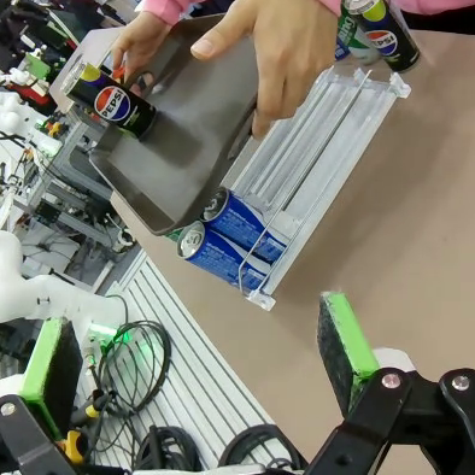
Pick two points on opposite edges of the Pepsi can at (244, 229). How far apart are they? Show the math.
True size ≈ 4.8 cm
Endpoints: (235, 242), (257, 212)
Size in the image = sqrt((257 - 235)^2 + (242 - 212)^2) = 37 px
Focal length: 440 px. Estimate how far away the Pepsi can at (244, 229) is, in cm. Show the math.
Depth = focal length * true size / size in the image = 440 * 4.8 / 37 = 57.1 cm
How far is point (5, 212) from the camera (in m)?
2.411
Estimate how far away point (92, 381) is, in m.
1.011
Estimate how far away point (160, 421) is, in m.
0.823
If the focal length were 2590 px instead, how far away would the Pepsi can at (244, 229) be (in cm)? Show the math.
Depth = focal length * true size / size in the image = 2590 * 4.8 / 37 = 336.0 cm
